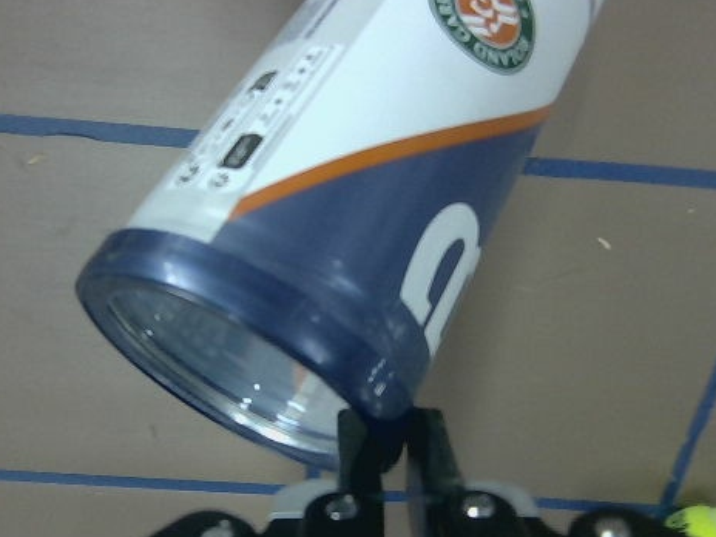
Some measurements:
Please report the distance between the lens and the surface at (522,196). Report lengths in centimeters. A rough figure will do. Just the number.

38

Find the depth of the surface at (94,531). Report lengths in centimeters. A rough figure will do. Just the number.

49

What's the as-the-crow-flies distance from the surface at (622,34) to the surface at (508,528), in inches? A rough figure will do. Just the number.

12

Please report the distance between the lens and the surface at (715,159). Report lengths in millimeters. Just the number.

372

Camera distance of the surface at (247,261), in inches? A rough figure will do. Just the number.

5

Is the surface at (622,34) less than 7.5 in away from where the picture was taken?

no

